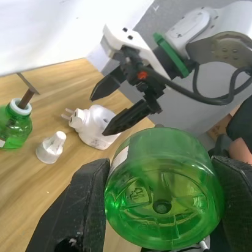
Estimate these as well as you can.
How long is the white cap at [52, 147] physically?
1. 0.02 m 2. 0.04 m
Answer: 2
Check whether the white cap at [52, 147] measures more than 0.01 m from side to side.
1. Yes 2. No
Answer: 1
